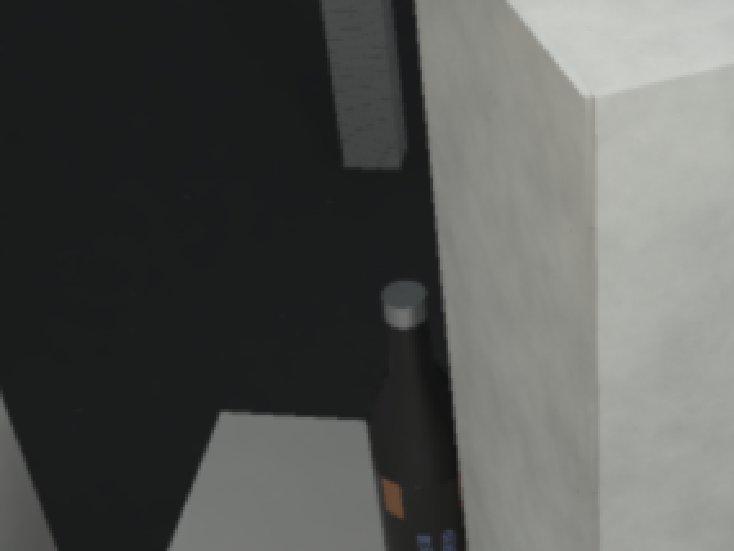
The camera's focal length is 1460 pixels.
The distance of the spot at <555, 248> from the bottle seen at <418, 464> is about 1.3ft.
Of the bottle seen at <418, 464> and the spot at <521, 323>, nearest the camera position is the spot at <521, 323>.
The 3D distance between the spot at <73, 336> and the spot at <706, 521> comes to 7.4ft.
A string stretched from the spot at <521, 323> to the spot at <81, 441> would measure 6.5ft.
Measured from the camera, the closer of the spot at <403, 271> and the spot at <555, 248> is the spot at <555, 248>.
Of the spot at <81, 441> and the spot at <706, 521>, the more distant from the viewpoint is the spot at <81, 441>.
